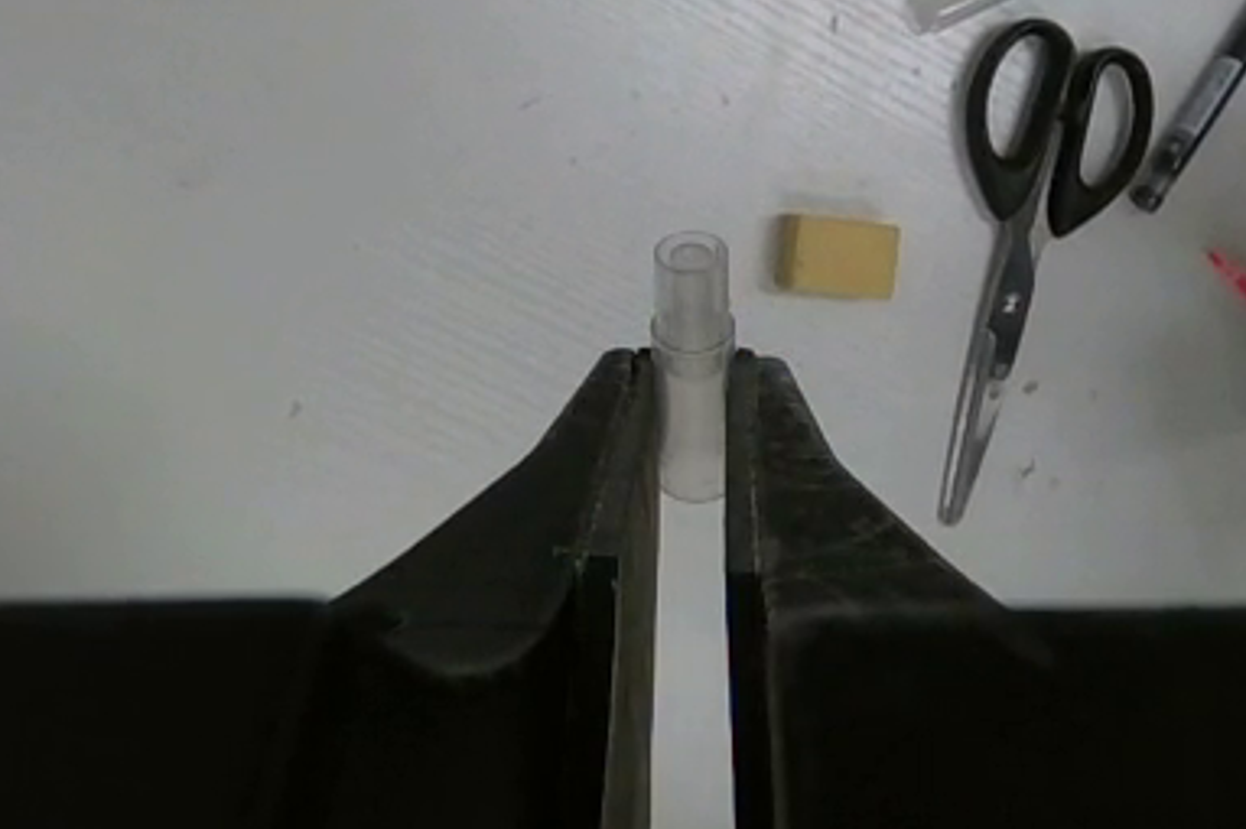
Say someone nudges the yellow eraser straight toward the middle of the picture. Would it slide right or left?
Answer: Left.
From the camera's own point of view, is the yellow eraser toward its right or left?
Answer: Right.
